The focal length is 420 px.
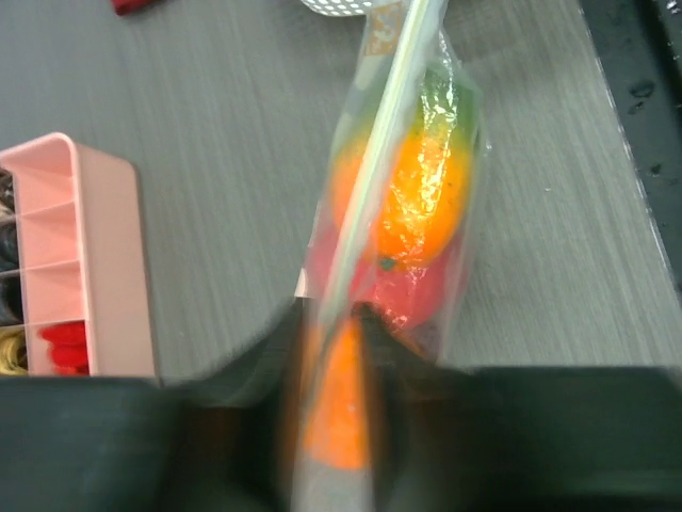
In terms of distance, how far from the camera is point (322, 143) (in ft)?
1.267

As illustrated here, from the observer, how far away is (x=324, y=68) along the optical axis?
386mm

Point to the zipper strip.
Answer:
[375,160]

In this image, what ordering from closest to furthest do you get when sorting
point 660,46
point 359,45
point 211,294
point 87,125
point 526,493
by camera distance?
point 526,493, point 660,46, point 359,45, point 211,294, point 87,125

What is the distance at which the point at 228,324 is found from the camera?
1.390 ft

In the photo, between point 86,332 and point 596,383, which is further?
point 86,332

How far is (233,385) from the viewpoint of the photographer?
76mm

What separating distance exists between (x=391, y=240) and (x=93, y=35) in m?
0.529

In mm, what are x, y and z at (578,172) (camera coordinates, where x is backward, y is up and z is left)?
(-309, 64, -176)

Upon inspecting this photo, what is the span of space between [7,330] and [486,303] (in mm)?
491

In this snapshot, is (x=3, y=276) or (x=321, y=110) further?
(x=3, y=276)

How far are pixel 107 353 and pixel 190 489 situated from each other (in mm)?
415

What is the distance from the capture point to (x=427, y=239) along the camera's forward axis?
0.562ft

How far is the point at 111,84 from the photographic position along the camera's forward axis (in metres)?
0.487

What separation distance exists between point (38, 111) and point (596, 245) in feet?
2.129

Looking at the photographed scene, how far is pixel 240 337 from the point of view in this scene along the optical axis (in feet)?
1.373

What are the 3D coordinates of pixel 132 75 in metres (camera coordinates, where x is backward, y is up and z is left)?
(-0.475, 0.210, 0.240)

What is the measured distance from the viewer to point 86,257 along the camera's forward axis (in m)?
0.388
